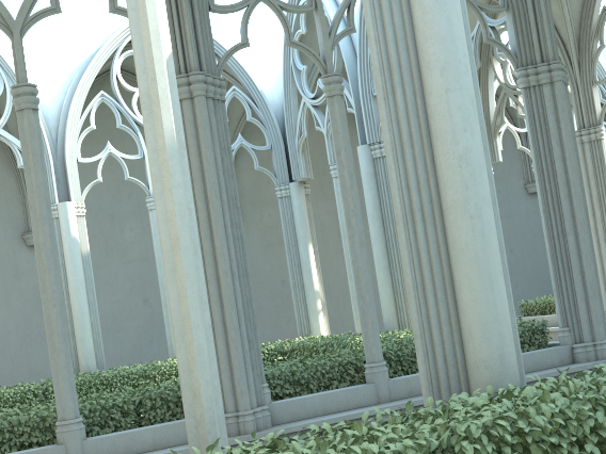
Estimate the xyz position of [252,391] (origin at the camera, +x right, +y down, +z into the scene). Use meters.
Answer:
(-0.51, 1.68, 9.63)

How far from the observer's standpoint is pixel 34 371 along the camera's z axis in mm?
21172

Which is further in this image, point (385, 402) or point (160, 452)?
point (385, 402)

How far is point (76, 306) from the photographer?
56.8 feet

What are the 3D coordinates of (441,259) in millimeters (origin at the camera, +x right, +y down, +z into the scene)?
(803, 189, 5458)

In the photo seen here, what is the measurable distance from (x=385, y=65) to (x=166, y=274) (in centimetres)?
180

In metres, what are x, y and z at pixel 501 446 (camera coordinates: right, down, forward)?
(0.93, 1.03, 4.37)

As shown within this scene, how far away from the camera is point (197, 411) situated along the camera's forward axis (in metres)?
4.87

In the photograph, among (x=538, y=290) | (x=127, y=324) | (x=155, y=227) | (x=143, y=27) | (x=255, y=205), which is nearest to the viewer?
(x=143, y=27)

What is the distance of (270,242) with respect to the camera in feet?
77.9

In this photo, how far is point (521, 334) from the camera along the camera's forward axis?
11673 millimetres

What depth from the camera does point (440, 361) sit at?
5.40 m

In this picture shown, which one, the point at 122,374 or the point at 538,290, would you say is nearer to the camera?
the point at 122,374

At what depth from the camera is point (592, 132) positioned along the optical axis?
1764 centimetres

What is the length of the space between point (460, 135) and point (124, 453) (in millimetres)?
5374

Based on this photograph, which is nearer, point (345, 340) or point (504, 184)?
point (345, 340)

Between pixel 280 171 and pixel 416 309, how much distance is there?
46.4 feet

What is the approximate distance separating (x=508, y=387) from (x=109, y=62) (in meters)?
17.3

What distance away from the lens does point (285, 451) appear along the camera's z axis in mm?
4380

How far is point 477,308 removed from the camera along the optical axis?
5295mm

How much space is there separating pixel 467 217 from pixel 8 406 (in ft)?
41.3

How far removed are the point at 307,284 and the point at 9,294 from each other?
6905mm

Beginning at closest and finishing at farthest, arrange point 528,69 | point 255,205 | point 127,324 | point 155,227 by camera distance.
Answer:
point 528,69
point 155,227
point 127,324
point 255,205
